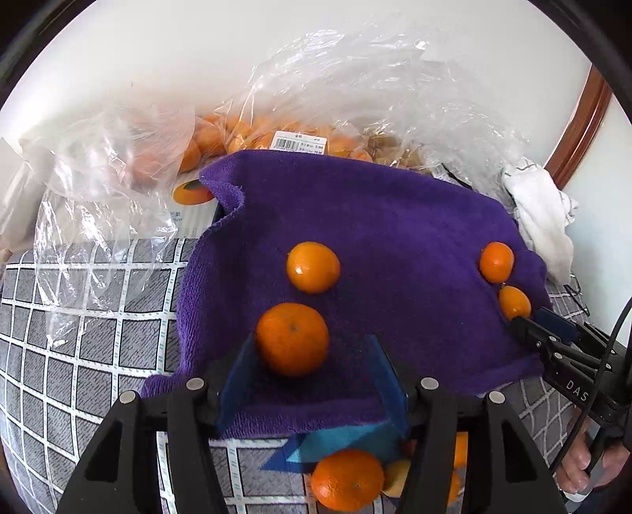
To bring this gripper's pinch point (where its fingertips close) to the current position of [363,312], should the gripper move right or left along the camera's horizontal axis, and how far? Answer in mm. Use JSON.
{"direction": "right", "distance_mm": 35}

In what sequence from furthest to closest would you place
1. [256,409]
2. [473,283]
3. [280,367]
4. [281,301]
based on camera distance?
[473,283]
[281,301]
[280,367]
[256,409]

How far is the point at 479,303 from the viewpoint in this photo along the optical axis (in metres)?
0.186

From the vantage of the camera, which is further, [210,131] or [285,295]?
[210,131]

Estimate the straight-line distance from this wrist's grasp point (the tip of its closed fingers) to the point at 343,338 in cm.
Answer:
2.9

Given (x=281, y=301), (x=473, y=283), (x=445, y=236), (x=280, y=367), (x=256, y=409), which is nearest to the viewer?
(x=256, y=409)

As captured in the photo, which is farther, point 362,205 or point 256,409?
point 362,205

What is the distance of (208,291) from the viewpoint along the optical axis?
122mm

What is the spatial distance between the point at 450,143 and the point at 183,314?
0.370 m

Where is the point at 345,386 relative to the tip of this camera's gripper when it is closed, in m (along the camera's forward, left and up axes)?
(0.004, -0.020, -0.032)

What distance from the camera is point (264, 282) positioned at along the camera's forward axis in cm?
16.3

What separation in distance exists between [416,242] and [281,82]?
9.04 inches

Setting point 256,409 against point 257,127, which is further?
point 257,127

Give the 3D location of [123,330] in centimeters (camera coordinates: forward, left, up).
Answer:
(12.8, 13.2, -3.9)

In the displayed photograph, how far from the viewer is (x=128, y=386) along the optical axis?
4.34 inches

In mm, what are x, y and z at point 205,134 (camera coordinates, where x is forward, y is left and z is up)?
(226, 122, 160)

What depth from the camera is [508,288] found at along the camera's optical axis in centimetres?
18.0

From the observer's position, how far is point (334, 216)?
0.209m

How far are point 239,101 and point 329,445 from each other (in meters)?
0.323

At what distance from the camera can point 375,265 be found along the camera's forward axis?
0.187 m

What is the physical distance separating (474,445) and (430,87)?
14.72 inches

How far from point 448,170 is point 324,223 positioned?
0.625 ft

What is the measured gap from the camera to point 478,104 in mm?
226

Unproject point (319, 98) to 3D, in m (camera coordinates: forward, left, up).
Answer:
(0.229, -0.009, 0.205)

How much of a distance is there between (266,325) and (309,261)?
4.8cm

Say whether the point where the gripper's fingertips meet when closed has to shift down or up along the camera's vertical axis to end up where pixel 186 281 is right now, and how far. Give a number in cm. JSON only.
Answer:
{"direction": "up", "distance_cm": 3.1}

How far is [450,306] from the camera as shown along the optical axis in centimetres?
18.0
